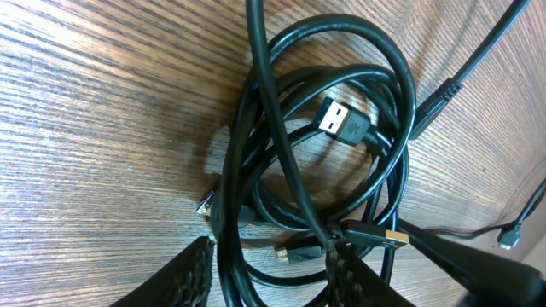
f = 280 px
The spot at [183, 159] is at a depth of 0.106 m.
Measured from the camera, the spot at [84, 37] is 0.075 m away.
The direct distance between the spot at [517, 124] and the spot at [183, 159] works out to 0.309 m.
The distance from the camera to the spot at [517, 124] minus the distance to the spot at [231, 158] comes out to 0.160 m.
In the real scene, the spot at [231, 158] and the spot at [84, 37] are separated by 0.056 m, point to point.
